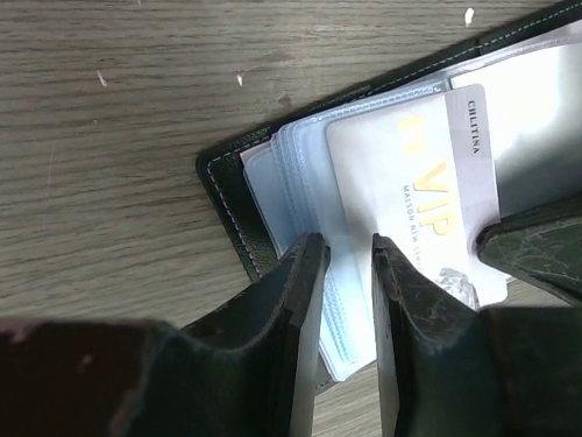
what sideways move puts the gripper in line with the black card holder at x=218, y=163 in m? Round it. Format: JSON Count right as positive.
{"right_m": -0.04}

Forward gap along the gripper's axis between gripper tips and the black card holder at x=218, y=163 in m? Round it. Format: JSON
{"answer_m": 0.01}

